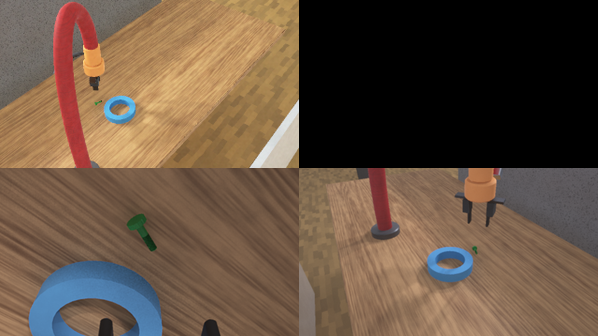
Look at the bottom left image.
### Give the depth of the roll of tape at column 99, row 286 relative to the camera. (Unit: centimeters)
20.4

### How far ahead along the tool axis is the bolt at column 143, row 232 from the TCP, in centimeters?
8.4

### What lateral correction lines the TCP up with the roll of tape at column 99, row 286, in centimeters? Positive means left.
3.8

